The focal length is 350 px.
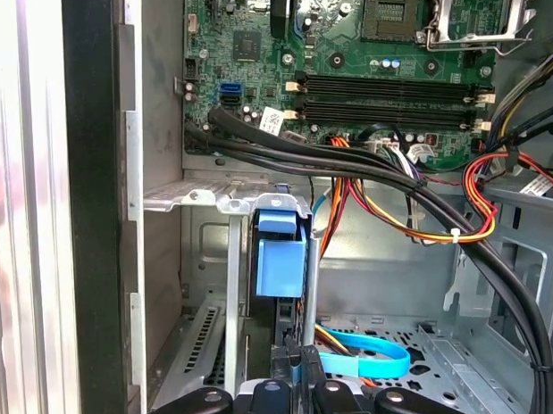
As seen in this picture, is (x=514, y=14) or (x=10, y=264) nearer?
(x=514, y=14)

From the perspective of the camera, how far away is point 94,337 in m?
0.15

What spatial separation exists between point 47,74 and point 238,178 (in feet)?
0.60

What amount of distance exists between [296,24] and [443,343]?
0.29m

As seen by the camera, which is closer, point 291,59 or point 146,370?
point 146,370

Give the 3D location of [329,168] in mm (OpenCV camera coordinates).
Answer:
(34, -25, 226)

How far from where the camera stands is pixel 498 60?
0.29 meters

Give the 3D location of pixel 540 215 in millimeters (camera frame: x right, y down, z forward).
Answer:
(169, 5, 225)

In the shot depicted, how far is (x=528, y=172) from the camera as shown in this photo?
0.972 feet

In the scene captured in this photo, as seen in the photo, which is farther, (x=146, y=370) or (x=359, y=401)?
(x=146, y=370)

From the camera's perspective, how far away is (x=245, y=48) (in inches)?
10.87

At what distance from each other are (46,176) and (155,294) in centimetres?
16.8

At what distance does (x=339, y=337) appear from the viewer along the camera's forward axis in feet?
0.70

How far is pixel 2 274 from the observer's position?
1.069 ft

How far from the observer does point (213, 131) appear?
278 mm

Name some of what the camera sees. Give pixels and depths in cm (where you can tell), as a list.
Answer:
- flat blue cable [388, 367]
- disk [280, 267]: 16.0 cm

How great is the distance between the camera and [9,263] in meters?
0.32

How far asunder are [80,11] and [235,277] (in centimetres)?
12.2
